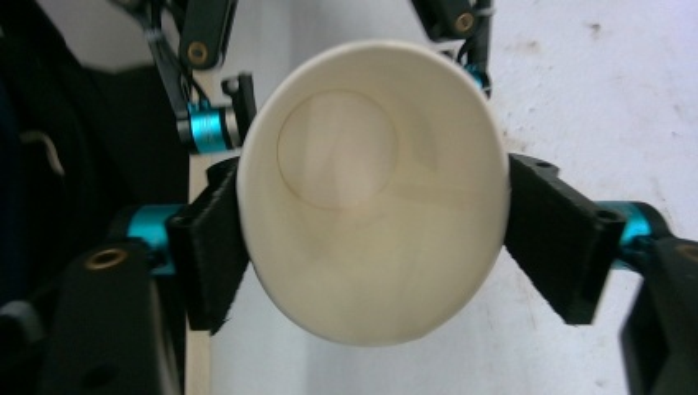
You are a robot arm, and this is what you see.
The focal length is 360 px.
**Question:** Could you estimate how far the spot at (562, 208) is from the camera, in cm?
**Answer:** about 8 cm

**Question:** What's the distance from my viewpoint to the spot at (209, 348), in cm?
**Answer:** about 17 cm

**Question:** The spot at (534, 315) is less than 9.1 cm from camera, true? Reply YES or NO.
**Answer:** NO

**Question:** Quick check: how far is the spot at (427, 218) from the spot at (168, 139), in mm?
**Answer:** about 291 mm

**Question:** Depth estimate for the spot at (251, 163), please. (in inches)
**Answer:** about 3 in

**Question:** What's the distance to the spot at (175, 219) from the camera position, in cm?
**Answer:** about 7 cm

